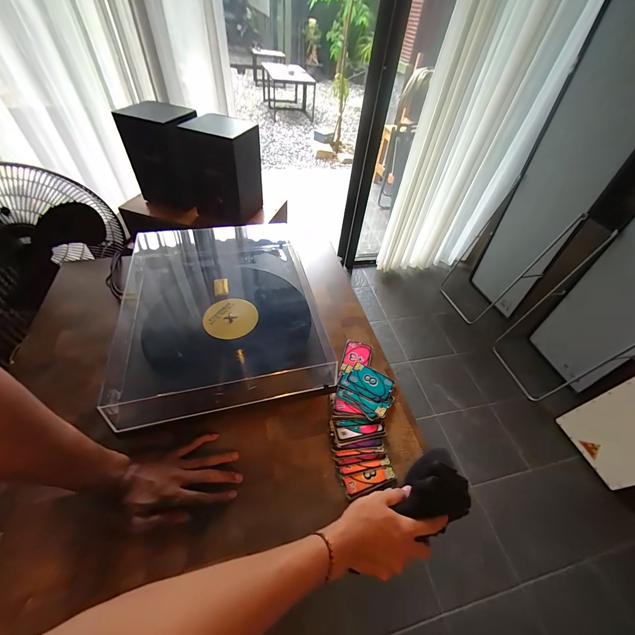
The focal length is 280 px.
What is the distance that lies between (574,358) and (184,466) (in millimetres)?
1877

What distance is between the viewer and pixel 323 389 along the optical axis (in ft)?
1.590

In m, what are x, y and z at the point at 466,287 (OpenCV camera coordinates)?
(1.048, -0.212, 1.998)

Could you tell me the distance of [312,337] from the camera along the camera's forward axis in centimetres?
55.2

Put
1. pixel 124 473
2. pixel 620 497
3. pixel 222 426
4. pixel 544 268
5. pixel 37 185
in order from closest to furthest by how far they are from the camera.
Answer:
pixel 124 473, pixel 222 426, pixel 37 185, pixel 620 497, pixel 544 268

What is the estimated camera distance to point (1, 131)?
1012 mm

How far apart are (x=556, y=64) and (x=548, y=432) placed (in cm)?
173.2

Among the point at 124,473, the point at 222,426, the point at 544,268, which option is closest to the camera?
the point at 124,473

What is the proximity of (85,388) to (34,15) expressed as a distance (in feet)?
3.805

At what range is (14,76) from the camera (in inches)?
40.10

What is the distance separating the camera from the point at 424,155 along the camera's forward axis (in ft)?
5.709

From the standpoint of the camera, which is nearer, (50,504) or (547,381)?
(50,504)

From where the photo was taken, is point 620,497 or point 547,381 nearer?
point 620,497

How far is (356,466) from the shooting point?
17.86 inches

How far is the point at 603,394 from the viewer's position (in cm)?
113.0

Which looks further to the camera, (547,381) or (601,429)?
(547,381)

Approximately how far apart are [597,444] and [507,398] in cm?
35.3

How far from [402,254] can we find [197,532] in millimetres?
1942

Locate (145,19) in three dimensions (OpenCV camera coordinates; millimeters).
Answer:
(-561, -971, 924)

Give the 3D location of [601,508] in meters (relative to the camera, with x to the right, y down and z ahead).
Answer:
(1.140, 0.769, 1.138)

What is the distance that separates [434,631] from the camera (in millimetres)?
949

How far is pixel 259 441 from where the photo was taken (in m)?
0.470

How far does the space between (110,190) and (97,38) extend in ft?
1.624
